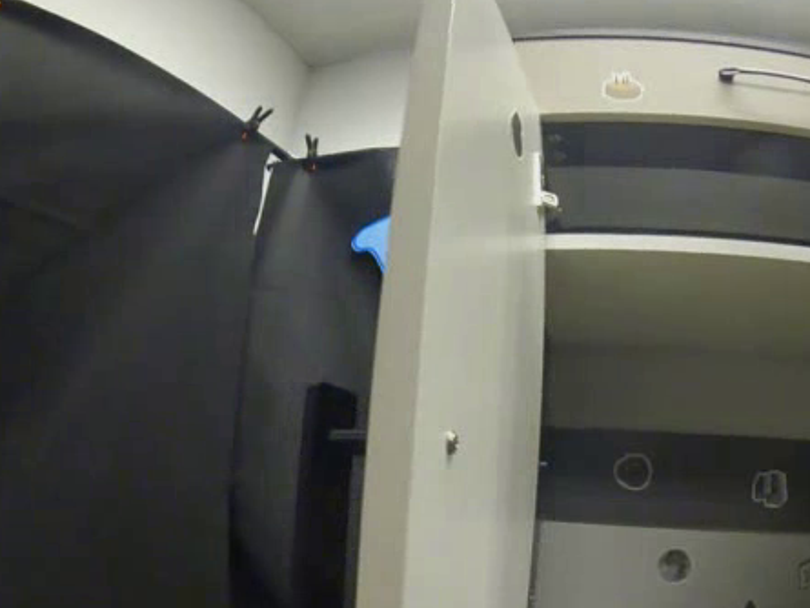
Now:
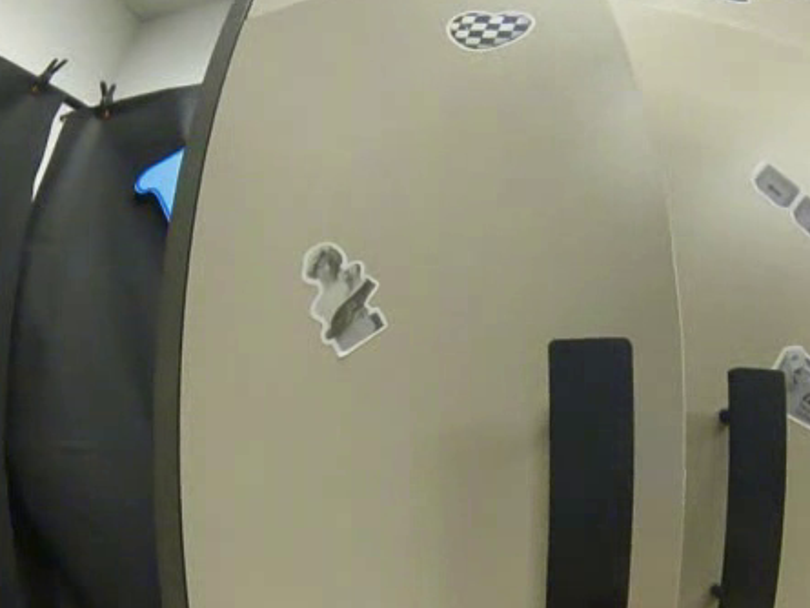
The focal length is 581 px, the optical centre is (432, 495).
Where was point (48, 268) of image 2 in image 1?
[271, 316]
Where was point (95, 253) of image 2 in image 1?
[316, 306]
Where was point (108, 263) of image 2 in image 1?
[329, 317]
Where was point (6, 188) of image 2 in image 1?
[225, 231]
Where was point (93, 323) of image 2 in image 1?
[319, 373]
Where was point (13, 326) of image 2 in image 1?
[237, 367]
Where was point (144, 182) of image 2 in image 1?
[360, 241]
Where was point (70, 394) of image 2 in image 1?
[294, 436]
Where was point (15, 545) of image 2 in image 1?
[224, 569]
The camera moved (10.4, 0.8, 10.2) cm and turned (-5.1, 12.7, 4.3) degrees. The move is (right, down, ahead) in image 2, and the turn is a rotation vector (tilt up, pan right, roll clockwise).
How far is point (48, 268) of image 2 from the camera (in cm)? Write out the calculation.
In image 1: (271, 316)
Lens distortion: too large to triangulate
Depth: about 68.8 cm
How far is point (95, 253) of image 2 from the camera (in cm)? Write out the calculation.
In image 1: (316, 306)
Lens distortion: too large to triangulate
Depth: about 71.3 cm
